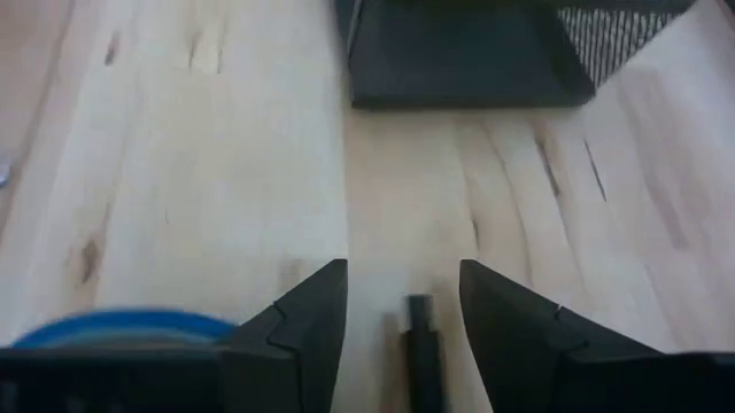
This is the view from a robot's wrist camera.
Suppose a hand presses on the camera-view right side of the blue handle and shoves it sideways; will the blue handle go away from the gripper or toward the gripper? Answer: away from the gripper
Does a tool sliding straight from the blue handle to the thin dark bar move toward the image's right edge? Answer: yes
